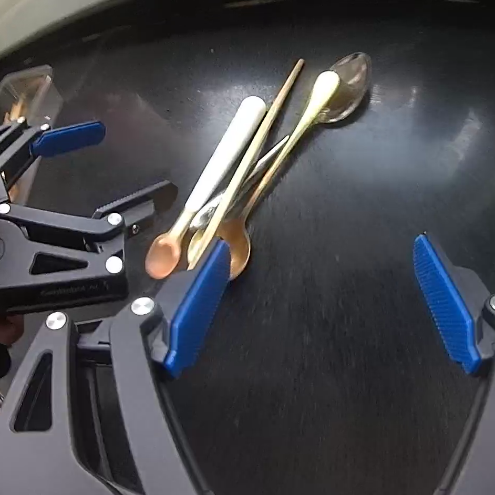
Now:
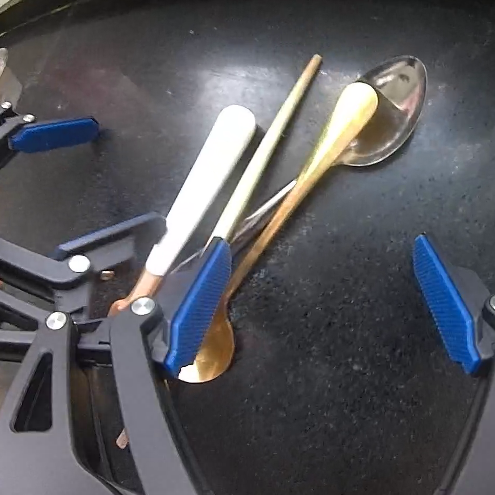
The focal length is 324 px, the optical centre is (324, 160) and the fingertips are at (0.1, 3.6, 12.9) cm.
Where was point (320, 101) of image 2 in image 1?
[304, 87]
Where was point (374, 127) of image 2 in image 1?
[338, 98]
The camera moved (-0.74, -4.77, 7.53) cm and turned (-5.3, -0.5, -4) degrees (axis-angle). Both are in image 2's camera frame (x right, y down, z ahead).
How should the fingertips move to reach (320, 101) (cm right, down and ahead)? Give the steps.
Match in image 1: (304, 87)
Lens distortion: small
With the camera's turn undone = (304, 87) rotated by (5.3, 0.5, 4) degrees = (313, 54)
Shift in y = 54 - 101 = -47 px
Pixels from centre = 54 - 160 = -106 px
Depth = (focal length * move down - pixels from centre * move ahead) / shift = (324 * (-4.77) - (-106) * 7.53) / (-47) = (-1545.48 - (-798.18)) / (-47) = -747.3 / (-47) = 15.9 cm
Right of the camera = (x - centre x) * depth / focal length = (320 - 324) * 15.9 / 324 = -0.2 cm
Down from the camera = (y - centre y) * depth / focal length = (101 - 160) * 15.9 / 324 = -2.9 cm
Offset = (right, down, depth) - fingertips = (-0.2, -2.9, 15.9) - (0.1, 3.6, 12.9) = (-0.3, -6.5, 3.0) cm
If I closed now, would that point be between the fingertips? no
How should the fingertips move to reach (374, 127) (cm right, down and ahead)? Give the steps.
Match in image 1: (338, 98)
Lens distortion: small
With the camera's turn undone = (338, 98) rotated by (5.3, 0.5, 4) degrees = (347, 68)
Shift in y = 68 - 127 = -59 px
Pixels from centre = 68 - 160 = -92 px
Depth = (focal length * move down - pixels from centre * move ahead) / shift = (324 * (-4.77) - (-92) * 7.53) / (-59) = (-1545.48 - (-692.76)) / (-59) = -852.72 / (-59) = 14.5 cm
Right of the camera = (x - centre x) * depth / focal length = (374 - 324) * 14.5 / 324 = 2.2 cm
Down from the camera = (y - centre y) * depth / focal length = (127 - 160) * 14.5 / 324 = -1.5 cm
Offset = (right, down, depth) - fingertips = (2.2, -1.5, 14.5) - (0.1, 3.6, 12.9) = (2.1, -5.1, 1.6) cm
If I closed now, would that point be between the fingertips? no
